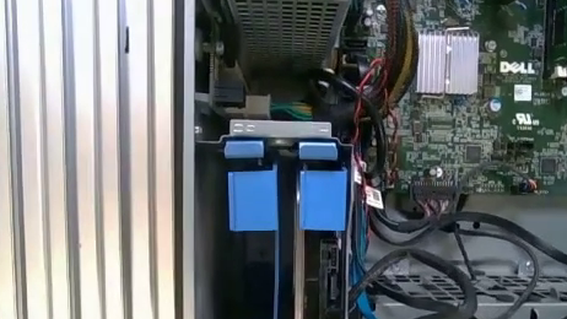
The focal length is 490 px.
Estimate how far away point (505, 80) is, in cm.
35.7
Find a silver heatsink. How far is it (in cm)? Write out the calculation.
Location: (448, 61)
Endpoints: (447, 31), (447, 93)
Size in pixels = 93 - 31 = 62 px
True size ≈ 4.4 cm
Depth = focal length × true size / size in pixels = 490 × 4.4 / 62 = 34.8 cm
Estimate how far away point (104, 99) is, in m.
0.344
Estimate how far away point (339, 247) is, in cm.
22.5
